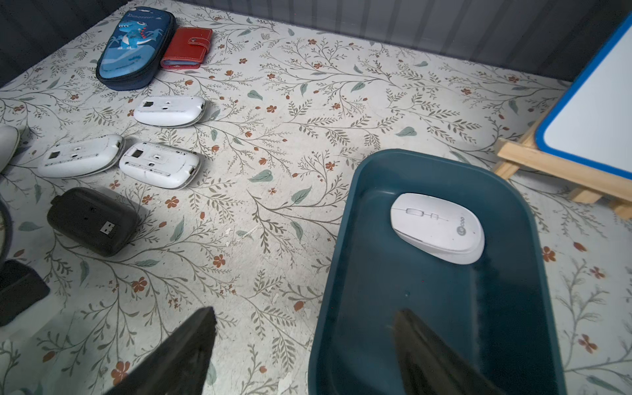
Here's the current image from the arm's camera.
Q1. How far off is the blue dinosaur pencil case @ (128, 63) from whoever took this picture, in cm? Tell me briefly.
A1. The estimated depth of the blue dinosaur pencil case @ (128, 63) from the camera is 38.0 cm.

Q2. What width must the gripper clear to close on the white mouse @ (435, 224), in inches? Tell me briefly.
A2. From the image, the width of the white mouse @ (435, 224) is estimated at 2.3 in.

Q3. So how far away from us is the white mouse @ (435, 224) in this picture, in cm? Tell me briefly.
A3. The range from the camera to the white mouse @ (435, 224) is 23.1 cm.

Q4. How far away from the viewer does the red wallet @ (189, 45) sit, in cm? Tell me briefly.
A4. Seen from the camera, the red wallet @ (189, 45) lies at a depth of 43.1 cm.

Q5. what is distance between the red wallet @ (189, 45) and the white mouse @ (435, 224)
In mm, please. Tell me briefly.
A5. The white mouse @ (435, 224) lies at a distance from the red wallet @ (189, 45) of about 510 mm.

